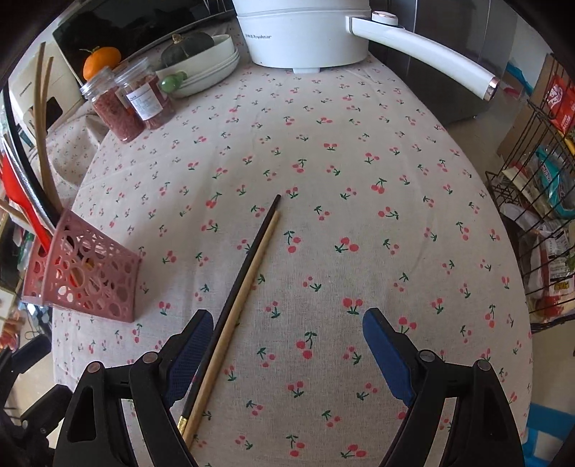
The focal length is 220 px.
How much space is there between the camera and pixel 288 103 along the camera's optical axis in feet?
0.773

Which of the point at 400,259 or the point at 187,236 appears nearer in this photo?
the point at 400,259

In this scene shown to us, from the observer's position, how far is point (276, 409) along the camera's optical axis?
124 mm

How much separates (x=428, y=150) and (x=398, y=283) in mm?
156

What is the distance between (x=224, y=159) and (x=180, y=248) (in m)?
0.104

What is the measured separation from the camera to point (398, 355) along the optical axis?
72 mm

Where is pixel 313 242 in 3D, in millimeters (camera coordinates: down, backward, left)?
(-8, -165, -18)

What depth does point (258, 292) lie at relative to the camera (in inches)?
6.16

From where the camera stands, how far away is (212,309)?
0.513 feet

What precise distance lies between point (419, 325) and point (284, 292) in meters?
0.100

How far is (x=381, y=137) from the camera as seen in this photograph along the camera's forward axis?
19.8 centimetres

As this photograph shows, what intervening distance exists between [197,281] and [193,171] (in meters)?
0.125

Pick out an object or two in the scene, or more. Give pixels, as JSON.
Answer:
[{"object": "white electric pot", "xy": [306, 32]}, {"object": "squash", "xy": [190, 48]}, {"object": "orange", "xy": [102, 59]}]

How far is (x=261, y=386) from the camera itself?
13.1 centimetres

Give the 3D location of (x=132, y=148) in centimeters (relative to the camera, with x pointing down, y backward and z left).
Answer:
(-16.5, -25.6, 24.7)

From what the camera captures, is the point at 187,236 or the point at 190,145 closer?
the point at 187,236

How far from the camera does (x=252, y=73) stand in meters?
0.284

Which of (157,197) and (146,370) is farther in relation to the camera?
(157,197)
